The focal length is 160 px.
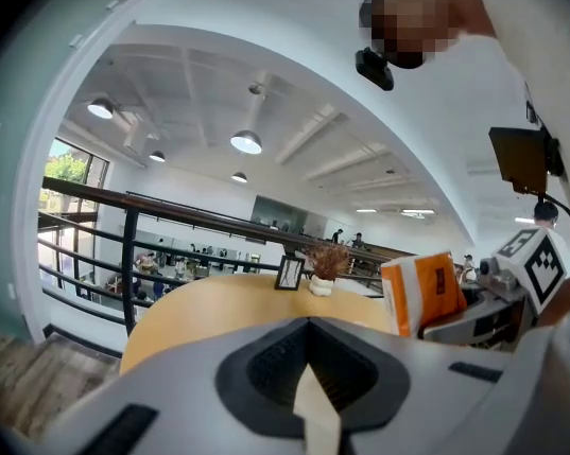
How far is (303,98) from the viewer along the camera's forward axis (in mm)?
2682

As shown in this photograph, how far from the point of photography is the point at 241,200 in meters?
5.965

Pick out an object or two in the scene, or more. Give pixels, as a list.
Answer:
- packet [422,291]

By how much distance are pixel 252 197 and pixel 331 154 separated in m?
3.228

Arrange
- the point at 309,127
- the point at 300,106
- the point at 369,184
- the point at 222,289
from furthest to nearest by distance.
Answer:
the point at 369,184 → the point at 309,127 → the point at 300,106 → the point at 222,289

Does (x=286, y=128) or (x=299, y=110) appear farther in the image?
(x=286, y=128)

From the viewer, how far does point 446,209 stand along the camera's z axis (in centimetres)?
192.7

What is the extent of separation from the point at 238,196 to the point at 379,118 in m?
5.472

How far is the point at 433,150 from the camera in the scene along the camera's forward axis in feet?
4.735

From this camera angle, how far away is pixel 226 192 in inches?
228.55

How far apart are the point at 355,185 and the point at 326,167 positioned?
3.835ft

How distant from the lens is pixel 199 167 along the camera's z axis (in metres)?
5.325

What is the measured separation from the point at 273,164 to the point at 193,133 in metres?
2.941

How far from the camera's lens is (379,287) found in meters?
3.374

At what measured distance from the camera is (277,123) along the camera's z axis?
374.1 cm

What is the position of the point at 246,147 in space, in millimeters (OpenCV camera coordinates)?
(-612, -1248, 2413)

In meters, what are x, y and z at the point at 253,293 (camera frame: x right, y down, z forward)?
(-0.120, 0.237, 0.555)
